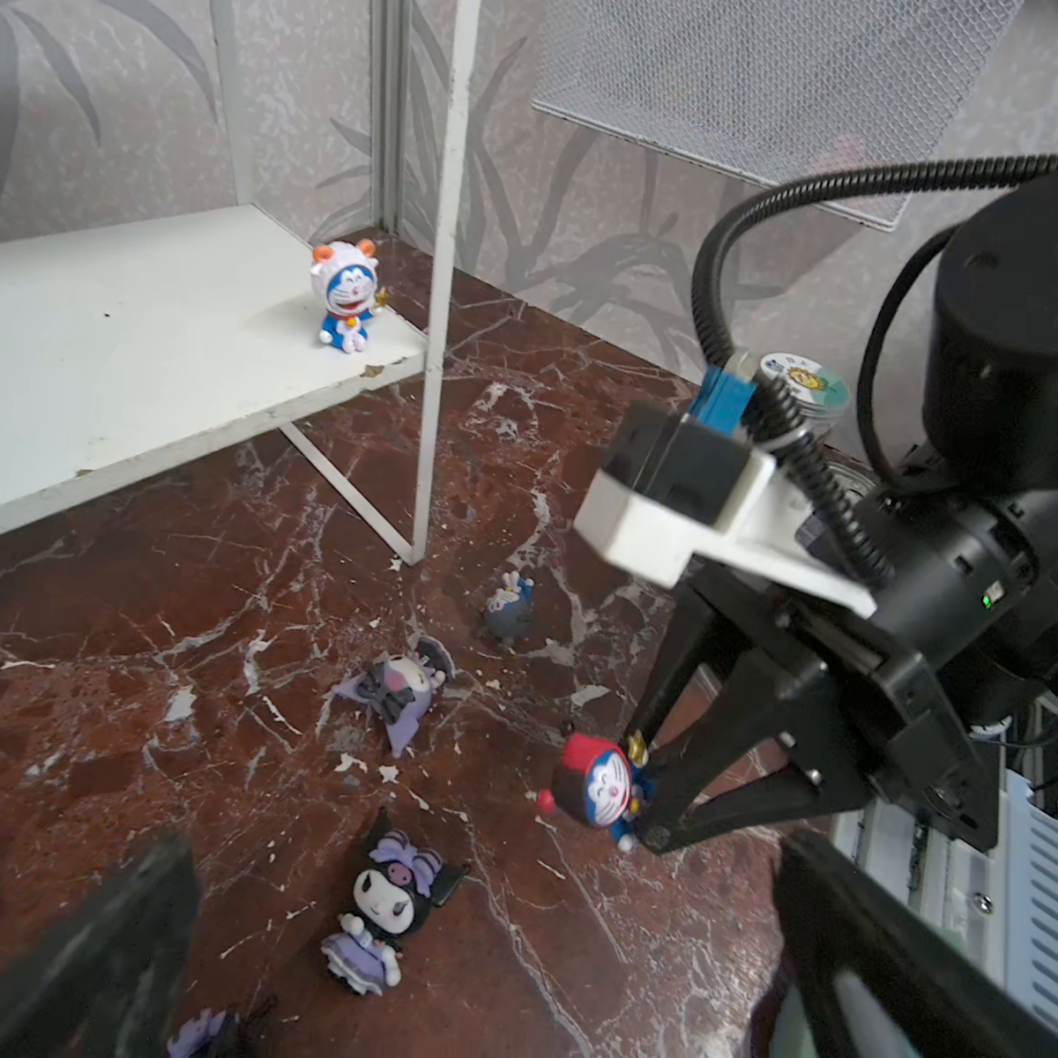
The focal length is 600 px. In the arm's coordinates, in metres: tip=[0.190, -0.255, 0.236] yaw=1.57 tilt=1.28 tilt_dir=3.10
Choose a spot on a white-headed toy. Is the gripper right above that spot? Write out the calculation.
White-headed toy: at (346, 297)
Where the gripper would land: below the image
Gap right in the image ~ -0.059 m
Gap up in the image ~ 0.241 m
Image right, in the arm's axes = (cos(yaw), sin(yaw)) = (cos(1.57), sin(1.57)) = (0.001, 1.000)
Image up, in the arm's axes = (-sin(yaw), cos(yaw)) = (-1.000, 0.001)
Move = gap right * image right + gap up * image up = -0.059 * (0.001, 1.000) + 0.241 * (-1.000, 0.001) = (-0.241, -0.059) m
New position = tip + move = (0.190, -0.255) + (-0.241, -0.059) = (-0.051, -0.314) m
Length of the move = sqrt((-0.241)**2 + (-0.059)**2) = 0.248 m
Lined up (within 0.02 m)? 0.248 >= 0.02, so no
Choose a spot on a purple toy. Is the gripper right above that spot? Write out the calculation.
Purple toy: at (386, 905)
Where the gripper would land: below the image
Gap right in the image ~ -0.014 m
Gap up in the image ~ 0.050 m
Image right, in the arm's axes = (cos(yaw), sin(yaw)) = (cos(1.57), sin(1.57)) = (0.001, 1.000)
Image up, in the arm's axes = (-sin(yaw), cos(yaw)) = (-1.000, 0.001)
Move = gap right * image right + gap up * image up = -0.014 * (0.001, 1.000) + 0.050 * (-1.000, 0.001) = (-0.050, -0.014) m
New position = tip + move = (0.190, -0.255) + (-0.050, -0.014) = (0.140, -0.269) m
Length of the move = sqrt((-0.050)**2 + (-0.014)**2) = 0.052 m
Lined up (within 0.02 m)? 0.052 >= 0.02, so no
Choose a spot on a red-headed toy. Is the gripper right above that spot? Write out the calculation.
Red-headed toy: at (598, 791)
Where the gripper would land: below the image
Gap right in the image ~ 0.056 m
Gap up in the image ~ 0.058 m
Image right, in the arm's axes = (cos(yaw), sin(yaw)) = (cos(1.57), sin(1.57)) = (0.001, 1.000)
Image up, in the arm's axes = (-sin(yaw), cos(yaw)) = (-1.000, 0.001)
Move = gap right * image right + gap up * image up = 0.056 * (0.001, 1.000) + 0.058 * (-1.000, 0.001) = (-0.058, 0.056) m
New position = tip + move = (0.190, -0.255) + (-0.058, 0.056) = (0.132, -0.199) m
Length of the move = sqrt((-0.058)**2 + 0.056**2) = 0.081 m
Lined up (within 0.02 m)? 0.081 >= 0.02, so no
